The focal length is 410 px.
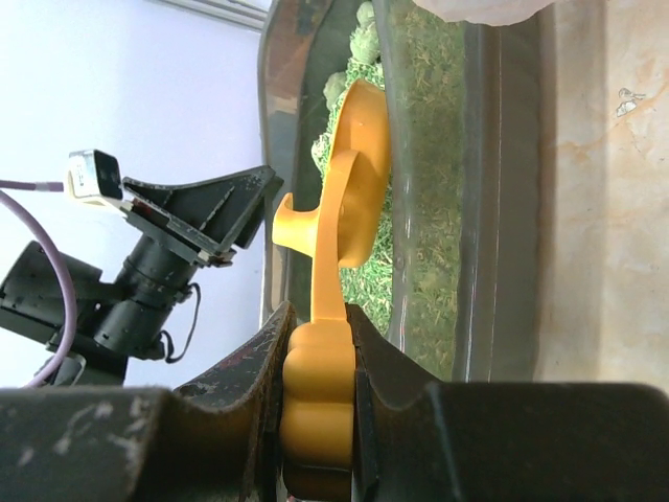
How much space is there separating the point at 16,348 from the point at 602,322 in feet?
2.643

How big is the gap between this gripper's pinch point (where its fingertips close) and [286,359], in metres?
0.056

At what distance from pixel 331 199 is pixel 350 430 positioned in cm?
10.7

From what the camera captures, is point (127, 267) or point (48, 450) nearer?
point (48, 450)

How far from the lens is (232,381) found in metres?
0.079

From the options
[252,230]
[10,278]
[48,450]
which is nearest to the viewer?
[48,450]

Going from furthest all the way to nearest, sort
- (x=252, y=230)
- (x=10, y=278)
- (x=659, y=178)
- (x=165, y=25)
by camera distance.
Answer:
(x=165, y=25), (x=252, y=230), (x=10, y=278), (x=659, y=178)

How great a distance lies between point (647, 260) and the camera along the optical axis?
164 mm

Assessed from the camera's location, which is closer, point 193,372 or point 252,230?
point 252,230

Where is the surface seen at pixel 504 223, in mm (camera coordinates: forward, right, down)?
(174, 72, -13)

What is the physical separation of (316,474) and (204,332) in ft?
2.421

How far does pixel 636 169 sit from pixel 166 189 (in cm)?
31.2

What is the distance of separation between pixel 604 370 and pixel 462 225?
0.293 ft

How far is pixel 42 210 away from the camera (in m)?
0.683

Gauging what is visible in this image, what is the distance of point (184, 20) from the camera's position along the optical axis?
0.790 m

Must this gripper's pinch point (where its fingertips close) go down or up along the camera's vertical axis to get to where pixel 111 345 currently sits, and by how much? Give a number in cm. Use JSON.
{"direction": "down", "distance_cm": 5.8}

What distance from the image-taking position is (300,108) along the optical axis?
0.408 meters

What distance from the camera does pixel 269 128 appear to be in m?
0.378

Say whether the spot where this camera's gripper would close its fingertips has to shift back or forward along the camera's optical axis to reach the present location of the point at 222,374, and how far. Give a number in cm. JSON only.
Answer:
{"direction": "back", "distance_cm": 6.6}

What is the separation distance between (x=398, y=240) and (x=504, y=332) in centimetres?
6.1

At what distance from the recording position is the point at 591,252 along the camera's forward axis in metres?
0.187

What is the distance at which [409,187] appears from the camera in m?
0.176

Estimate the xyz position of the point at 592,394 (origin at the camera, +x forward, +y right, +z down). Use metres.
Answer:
(0.034, 0.022, 0.012)

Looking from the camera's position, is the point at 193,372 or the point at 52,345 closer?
the point at 52,345

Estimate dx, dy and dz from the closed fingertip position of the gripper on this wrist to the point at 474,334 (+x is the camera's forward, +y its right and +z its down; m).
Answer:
(0.016, 0.060, 0.012)

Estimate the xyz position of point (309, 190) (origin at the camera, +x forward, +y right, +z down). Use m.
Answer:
(0.409, -0.024, -0.063)

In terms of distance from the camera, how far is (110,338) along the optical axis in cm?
34.8
